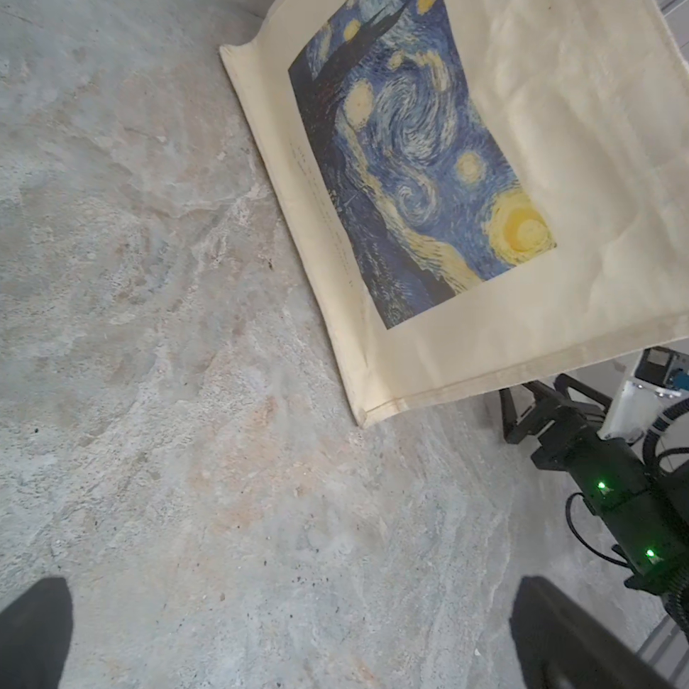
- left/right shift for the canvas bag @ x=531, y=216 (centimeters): 13.2 right
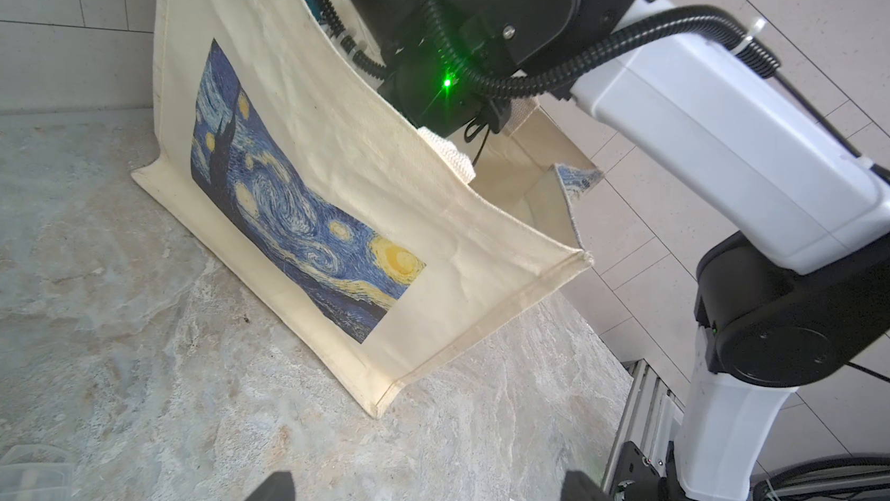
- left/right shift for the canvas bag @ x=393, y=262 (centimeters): 2.7 left
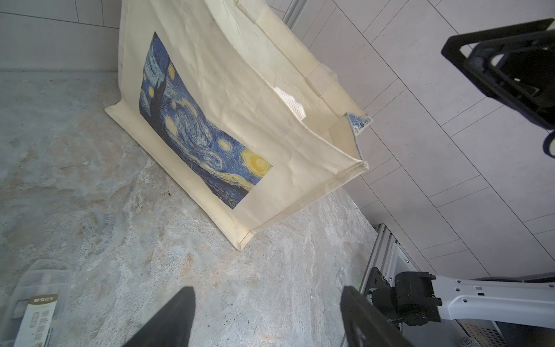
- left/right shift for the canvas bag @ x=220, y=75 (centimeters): 4.9 left
